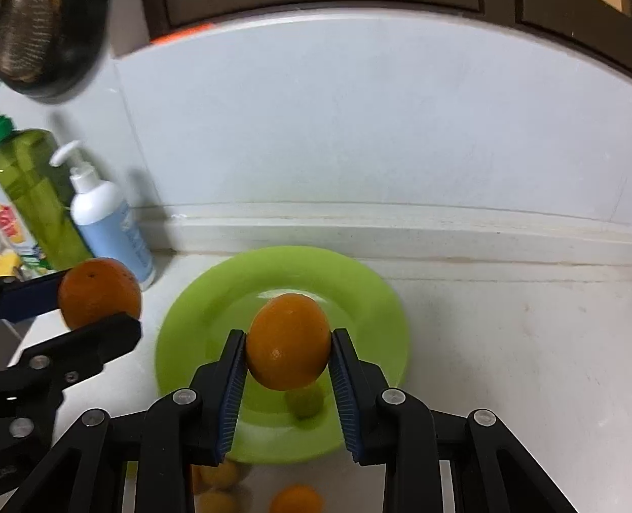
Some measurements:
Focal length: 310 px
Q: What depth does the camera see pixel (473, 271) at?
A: About 321 mm.
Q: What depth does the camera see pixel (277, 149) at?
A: About 285 mm.
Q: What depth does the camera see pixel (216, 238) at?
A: About 350 mm.
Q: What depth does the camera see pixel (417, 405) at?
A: About 74 mm.
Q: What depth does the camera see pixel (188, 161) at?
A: About 300 mm.
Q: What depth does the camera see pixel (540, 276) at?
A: About 305 mm.
